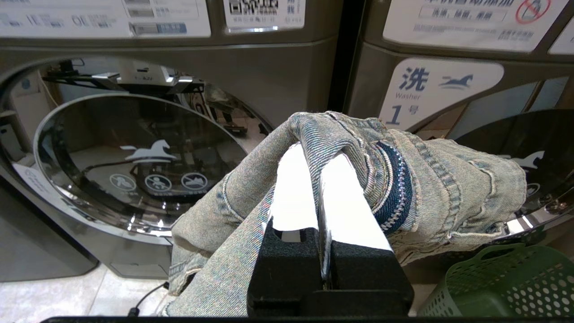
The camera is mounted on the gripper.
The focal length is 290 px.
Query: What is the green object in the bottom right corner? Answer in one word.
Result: Basket
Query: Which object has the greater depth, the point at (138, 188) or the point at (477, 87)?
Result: The point at (138, 188) sits farther back.
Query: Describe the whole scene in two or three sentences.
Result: A gripper with white and black fingers is holding a piece of faded denim clothing in front of two large grey laundry machines with round dark doors. The machines have white labels with Chinese writing and a horse logo. A green plastic container sits at the lower right, and a pale tiled floor shows at the lower left.
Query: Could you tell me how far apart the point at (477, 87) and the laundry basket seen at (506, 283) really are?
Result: 871 mm
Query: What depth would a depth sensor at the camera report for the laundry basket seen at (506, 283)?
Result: About 956 mm.
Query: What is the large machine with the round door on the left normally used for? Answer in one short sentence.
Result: It is normally used for doing laundry.
